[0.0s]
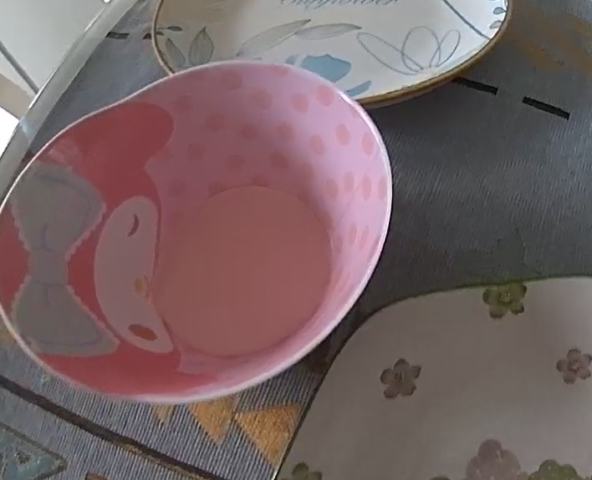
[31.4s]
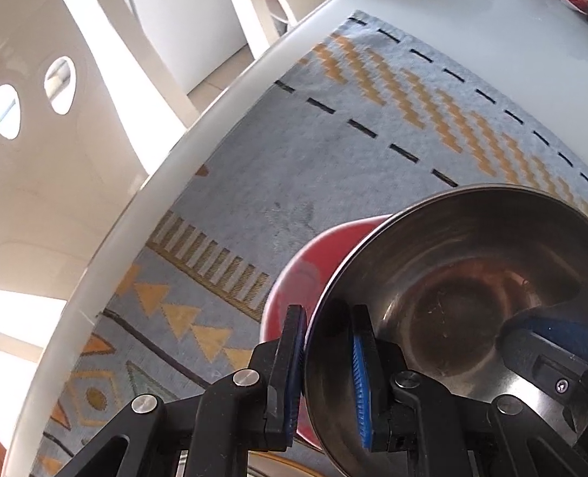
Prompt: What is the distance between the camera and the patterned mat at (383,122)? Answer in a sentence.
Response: The picture puts the patterned mat at (383,122) at a depth of 260 mm.

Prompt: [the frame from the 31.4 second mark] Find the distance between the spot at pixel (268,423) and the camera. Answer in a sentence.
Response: From where the picture was taken, the spot at pixel (268,423) is about 68 mm away.

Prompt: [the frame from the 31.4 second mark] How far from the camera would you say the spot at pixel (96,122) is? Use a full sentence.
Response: The distance between the camera and the spot at pixel (96,122) comes out to 279 mm.

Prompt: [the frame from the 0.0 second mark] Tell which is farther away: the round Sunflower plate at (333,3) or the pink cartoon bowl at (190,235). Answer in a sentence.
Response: Measured from the camera, the farther of the round Sunflower plate at (333,3) and the pink cartoon bowl at (190,235) is the round Sunflower plate.

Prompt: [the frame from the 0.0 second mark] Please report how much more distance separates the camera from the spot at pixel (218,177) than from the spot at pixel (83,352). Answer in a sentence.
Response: Subtracting the depth of the spot at pixel (83,352) from that of the spot at pixel (218,177) gives 70 mm.

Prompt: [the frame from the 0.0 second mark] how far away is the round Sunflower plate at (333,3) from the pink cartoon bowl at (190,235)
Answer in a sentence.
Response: The distance separating the pink cartoon bowl at (190,235) and the round Sunflower plate at (333,3) is roughly 176 mm.

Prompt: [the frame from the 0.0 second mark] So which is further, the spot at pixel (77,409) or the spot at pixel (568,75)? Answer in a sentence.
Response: Comparing how far the spot at pixel (77,409) and the spot at pixel (568,75) are from the camera, the farther is the spot at pixel (568,75).

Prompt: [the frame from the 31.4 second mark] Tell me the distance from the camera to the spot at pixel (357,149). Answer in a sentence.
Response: In camera coordinates, the spot at pixel (357,149) has a depth of 251 mm.

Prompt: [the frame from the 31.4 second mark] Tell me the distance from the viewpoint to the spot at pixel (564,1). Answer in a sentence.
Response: The spot at pixel (564,1) appears at a camera distance of 389 mm.

